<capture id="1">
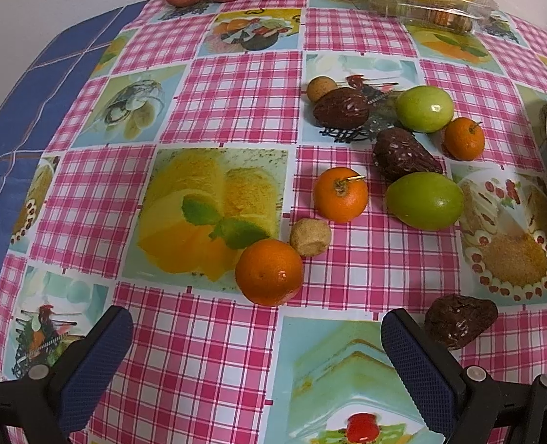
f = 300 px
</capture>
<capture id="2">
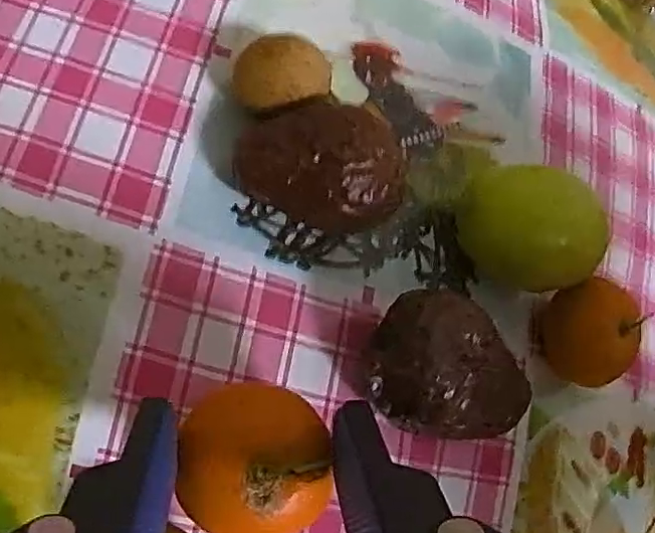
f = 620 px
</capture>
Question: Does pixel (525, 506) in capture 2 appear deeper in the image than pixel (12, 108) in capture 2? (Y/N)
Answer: Y

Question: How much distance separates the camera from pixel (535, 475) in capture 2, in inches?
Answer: The depth is 7.3 inches.

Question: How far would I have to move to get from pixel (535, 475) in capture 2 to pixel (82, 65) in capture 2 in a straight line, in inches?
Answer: About 7.4 inches apart.

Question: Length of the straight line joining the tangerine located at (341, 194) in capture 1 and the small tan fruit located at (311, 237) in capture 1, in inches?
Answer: My estimate is 1.2 inches.

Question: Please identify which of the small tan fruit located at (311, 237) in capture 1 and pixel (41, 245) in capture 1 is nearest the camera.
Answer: Looks like the small tan fruit located at (311, 237) in capture 1.

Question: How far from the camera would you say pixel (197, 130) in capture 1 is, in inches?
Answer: Looks like 9.9 inches.

